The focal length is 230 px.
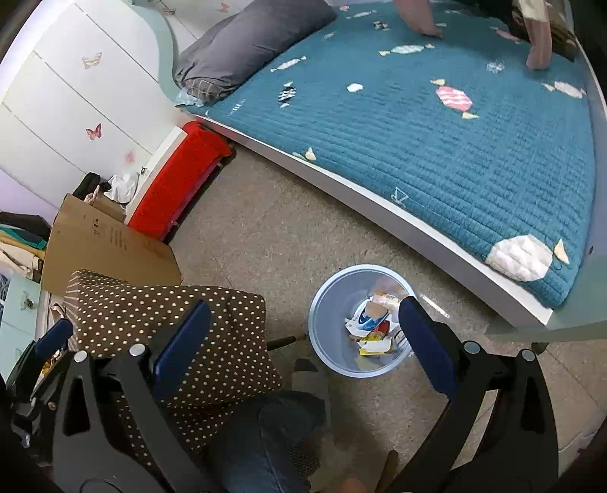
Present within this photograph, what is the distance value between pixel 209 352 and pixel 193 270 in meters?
1.083

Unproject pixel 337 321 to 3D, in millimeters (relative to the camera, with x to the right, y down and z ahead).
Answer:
(91, 247, 626)

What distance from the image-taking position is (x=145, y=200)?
1175mm

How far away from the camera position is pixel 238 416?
0.245m

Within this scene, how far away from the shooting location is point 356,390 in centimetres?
61.5

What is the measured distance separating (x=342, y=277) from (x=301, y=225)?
46.9cm

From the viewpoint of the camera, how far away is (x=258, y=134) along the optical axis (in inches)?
25.42

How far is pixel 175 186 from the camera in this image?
4.145 ft

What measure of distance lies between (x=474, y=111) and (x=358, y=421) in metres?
0.892

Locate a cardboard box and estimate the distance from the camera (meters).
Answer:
(106, 247), 0.839 meters

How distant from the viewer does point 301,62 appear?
74.9 centimetres

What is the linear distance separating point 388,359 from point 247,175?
1155mm

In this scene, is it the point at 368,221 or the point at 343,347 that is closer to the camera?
the point at 343,347

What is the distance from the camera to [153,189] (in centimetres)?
117.8

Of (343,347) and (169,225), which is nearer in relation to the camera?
(343,347)

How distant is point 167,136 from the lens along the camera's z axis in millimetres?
1340

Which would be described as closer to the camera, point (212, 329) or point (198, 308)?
point (198, 308)

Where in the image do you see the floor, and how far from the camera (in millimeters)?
(266, 243), 1023 millimeters

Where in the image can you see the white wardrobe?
(57,95)

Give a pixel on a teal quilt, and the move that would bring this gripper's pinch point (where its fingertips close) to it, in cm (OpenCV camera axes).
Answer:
[455, 144], offset (25.6, -18.9, 18.9)

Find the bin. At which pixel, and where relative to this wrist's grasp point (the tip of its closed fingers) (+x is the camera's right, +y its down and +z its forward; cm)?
(340, 322), offset (10.0, 22.0, 50.9)

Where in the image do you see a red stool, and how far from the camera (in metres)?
(182, 178), 1.275 metres

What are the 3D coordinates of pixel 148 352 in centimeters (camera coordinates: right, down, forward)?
(-5.8, 4.4, 6.3)
